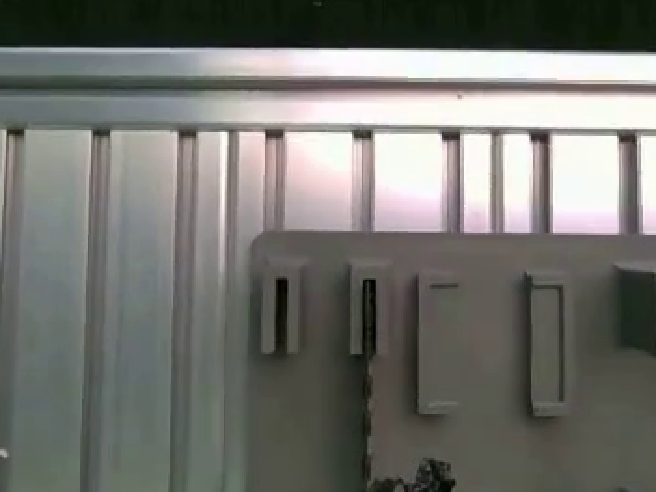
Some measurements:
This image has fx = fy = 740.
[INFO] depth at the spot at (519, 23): 45.1 inches
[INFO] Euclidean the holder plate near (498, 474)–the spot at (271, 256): 5.3 inches
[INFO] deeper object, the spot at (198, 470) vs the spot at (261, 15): the spot at (261, 15)
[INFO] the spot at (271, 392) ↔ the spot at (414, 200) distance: 4.1 inches
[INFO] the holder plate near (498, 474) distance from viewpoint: 12.7 inches
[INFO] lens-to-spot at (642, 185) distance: 12.8 inches
